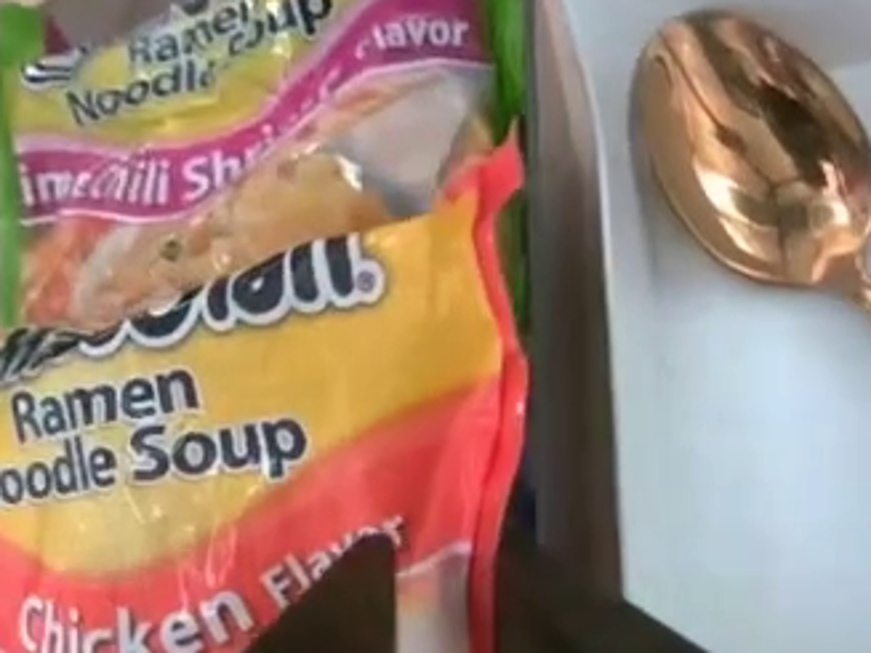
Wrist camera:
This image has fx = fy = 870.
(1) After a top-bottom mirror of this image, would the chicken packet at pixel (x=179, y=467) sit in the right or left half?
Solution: left
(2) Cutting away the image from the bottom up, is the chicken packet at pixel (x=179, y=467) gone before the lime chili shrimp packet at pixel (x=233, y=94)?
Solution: yes
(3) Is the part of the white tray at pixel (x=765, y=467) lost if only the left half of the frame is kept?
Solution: yes
